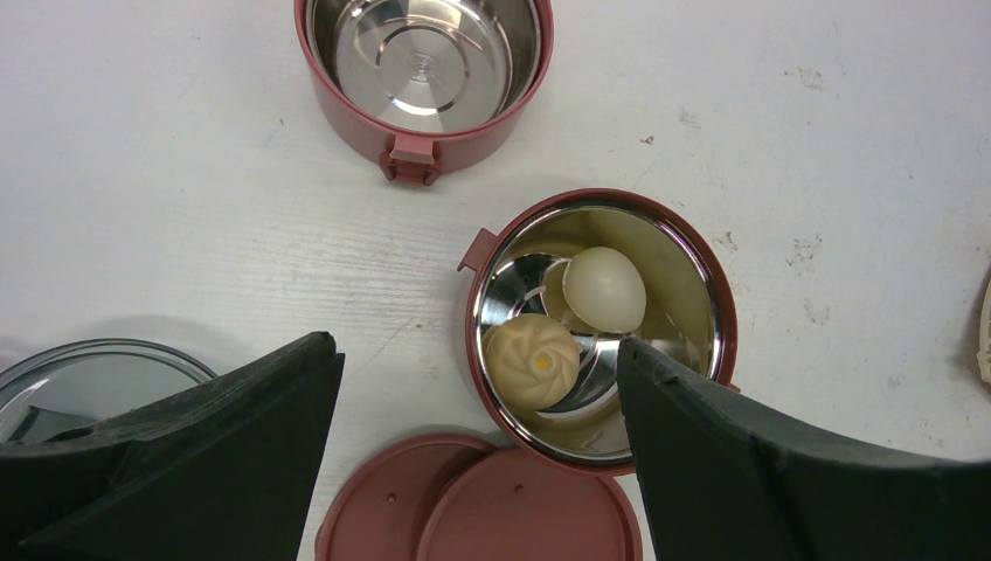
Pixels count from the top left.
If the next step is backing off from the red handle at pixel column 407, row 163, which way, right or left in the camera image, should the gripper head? Right
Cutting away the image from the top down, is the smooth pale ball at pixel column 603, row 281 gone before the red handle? No
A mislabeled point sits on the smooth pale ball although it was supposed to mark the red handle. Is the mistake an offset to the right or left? Right
